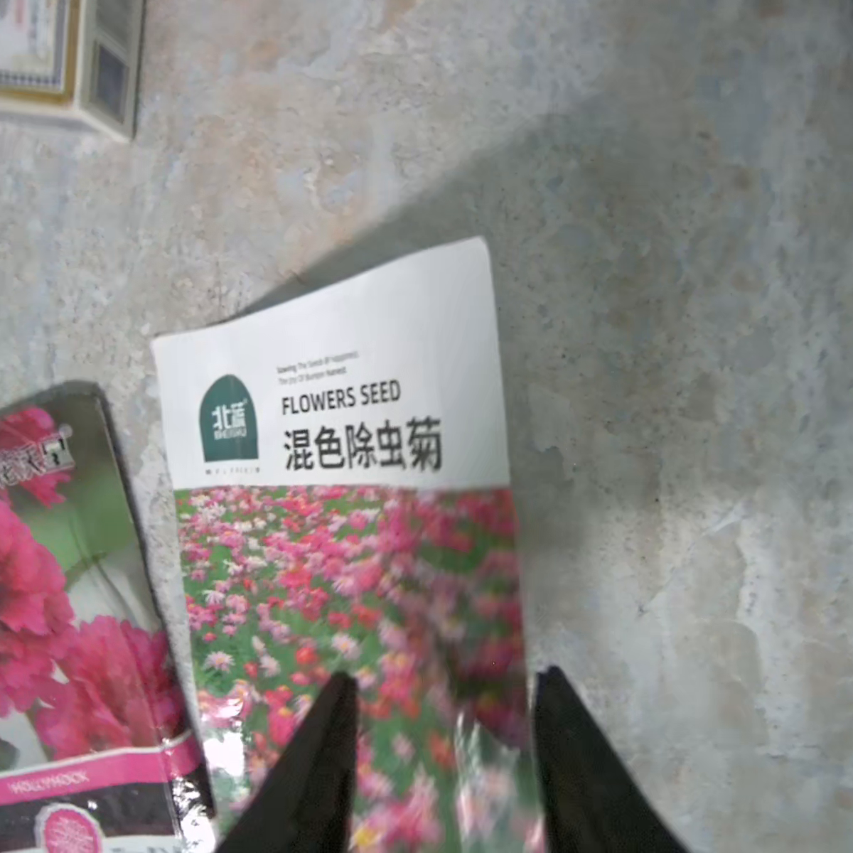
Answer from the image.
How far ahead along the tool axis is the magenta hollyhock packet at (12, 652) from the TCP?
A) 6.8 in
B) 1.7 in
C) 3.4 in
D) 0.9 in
B)
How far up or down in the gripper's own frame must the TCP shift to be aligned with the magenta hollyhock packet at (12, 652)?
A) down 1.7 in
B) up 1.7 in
A)
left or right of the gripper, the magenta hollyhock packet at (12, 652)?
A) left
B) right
A)
